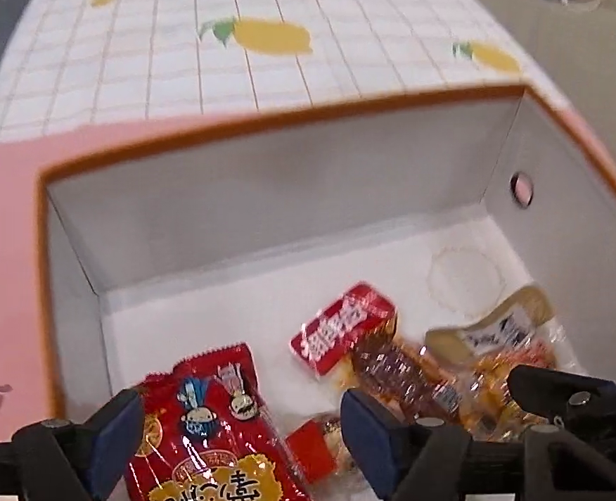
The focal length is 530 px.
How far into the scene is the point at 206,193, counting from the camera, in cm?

28.1 cm

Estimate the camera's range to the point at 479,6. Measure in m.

0.618 m

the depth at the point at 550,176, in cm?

30.7 cm

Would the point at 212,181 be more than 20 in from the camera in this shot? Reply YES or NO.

NO

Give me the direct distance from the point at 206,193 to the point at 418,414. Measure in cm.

16.6 cm

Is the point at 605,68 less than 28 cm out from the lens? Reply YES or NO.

NO

